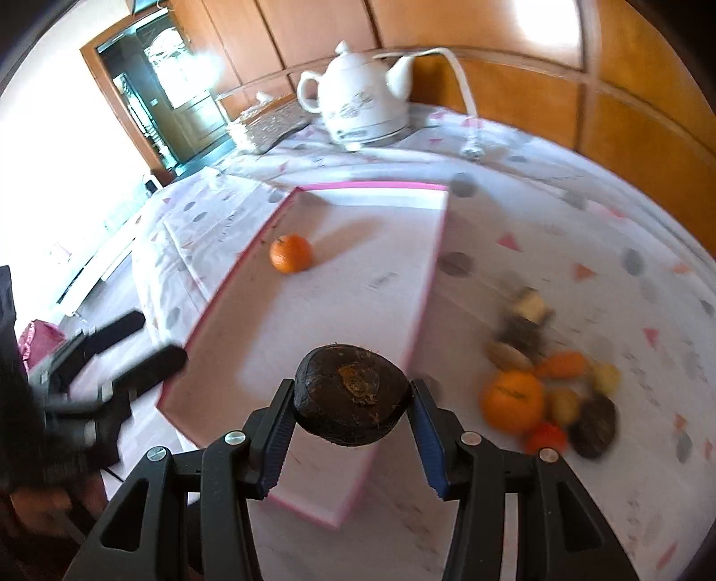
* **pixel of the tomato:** [546, 438]
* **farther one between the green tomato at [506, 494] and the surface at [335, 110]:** No green tomato in view
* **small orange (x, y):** [291, 254]
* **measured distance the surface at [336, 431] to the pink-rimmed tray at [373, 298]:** 15 cm
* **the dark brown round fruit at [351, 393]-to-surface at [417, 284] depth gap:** 13 cm
